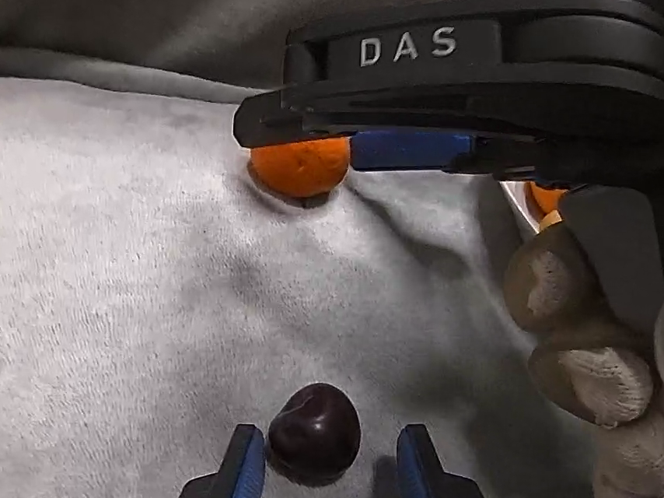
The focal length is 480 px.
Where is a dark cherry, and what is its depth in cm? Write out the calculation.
Position in the image: (315, 433)
Edges: (280, 410), (351, 464)
Span in the image = sqrt((351 - 280)**2 + (464 - 410)**2) = 89 px
Real span ~ 2.3 cm
Depth = focal length * real span / span in the image = 480 * 2.3 / 89 = 12.4 cm
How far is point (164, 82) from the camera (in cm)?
21.5
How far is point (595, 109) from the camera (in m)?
0.068
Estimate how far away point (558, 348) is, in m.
0.111
